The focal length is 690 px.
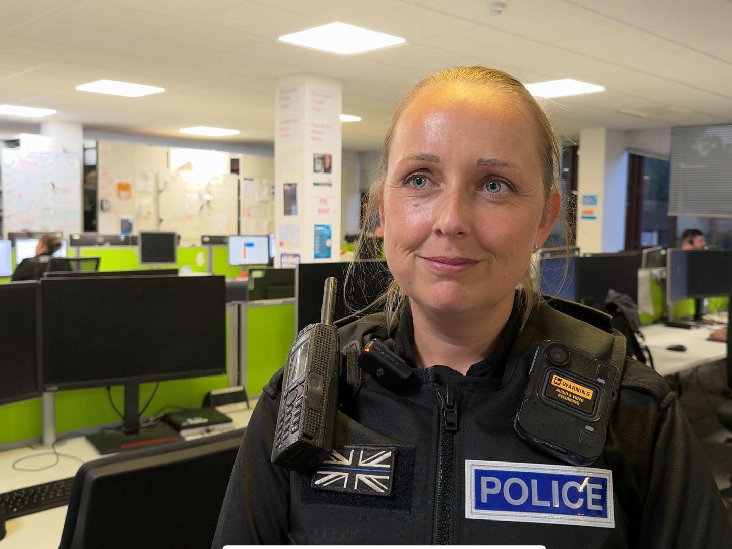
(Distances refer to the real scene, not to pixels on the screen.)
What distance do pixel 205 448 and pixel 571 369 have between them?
67 cm

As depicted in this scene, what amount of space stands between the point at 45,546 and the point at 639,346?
2.88 metres

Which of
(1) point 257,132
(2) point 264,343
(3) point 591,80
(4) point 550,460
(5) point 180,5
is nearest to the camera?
(4) point 550,460

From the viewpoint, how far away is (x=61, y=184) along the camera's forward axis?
9844mm

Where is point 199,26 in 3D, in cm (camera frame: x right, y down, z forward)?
(-108, -161, 446)

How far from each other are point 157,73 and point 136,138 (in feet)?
19.9

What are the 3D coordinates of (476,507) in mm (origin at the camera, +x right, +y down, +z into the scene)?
(128, 268, 794)

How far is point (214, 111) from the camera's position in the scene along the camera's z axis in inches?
339

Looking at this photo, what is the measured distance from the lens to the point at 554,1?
12.4ft

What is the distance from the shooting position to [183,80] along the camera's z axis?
645cm

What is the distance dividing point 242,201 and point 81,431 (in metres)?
9.58

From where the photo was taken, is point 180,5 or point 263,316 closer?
point 263,316

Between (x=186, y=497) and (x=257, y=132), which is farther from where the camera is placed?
(x=257, y=132)

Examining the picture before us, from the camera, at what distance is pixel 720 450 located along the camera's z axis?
4.36 m

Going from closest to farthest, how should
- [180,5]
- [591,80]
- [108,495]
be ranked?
[108,495] < [180,5] < [591,80]

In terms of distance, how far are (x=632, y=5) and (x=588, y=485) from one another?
373 cm

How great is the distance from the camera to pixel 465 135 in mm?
827

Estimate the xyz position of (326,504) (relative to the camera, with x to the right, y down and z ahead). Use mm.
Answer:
(-47, 277, 830)

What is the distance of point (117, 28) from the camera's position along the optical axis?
455 centimetres

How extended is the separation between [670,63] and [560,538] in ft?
17.8

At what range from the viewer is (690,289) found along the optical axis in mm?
5140

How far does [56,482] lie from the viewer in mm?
1872

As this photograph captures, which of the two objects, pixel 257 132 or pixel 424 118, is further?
pixel 257 132
